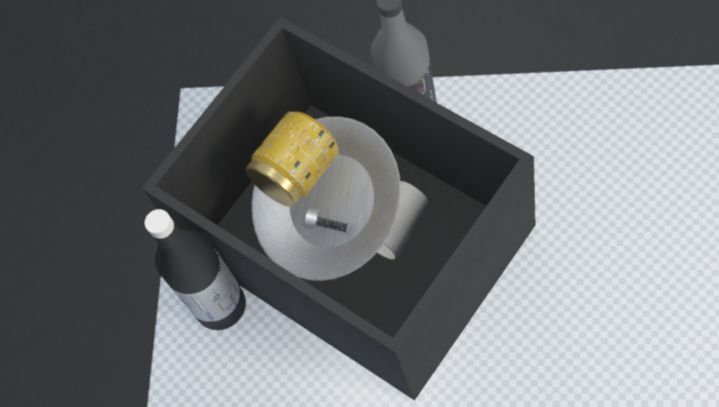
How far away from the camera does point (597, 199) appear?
1675mm

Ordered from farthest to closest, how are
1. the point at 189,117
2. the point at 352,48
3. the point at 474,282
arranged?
the point at 352,48 → the point at 189,117 → the point at 474,282

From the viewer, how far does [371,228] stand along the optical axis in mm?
1576

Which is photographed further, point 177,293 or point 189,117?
point 189,117

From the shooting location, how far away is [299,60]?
1.668m

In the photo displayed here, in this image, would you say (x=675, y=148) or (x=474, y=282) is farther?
(x=675, y=148)

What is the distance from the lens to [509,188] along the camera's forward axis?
146.1 centimetres

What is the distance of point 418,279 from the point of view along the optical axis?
1.662 metres

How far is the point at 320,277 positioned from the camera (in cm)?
157.7

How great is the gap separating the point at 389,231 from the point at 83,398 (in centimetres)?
112.0

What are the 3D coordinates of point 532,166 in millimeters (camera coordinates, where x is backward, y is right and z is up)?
(-1491, 215, 46)

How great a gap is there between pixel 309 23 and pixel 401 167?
1055mm

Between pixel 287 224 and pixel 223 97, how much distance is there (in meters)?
0.196

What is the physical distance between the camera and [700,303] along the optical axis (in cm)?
159.3

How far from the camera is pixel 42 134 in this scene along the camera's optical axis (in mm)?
2694

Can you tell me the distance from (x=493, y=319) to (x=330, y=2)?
4.228 ft

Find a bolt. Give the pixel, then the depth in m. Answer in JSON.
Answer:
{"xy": [323, 222], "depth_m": 1.583}

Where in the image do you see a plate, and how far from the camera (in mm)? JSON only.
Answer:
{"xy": [339, 197], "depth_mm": 1612}

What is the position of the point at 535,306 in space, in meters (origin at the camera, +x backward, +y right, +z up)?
(-1.625, 0.239, -0.140)
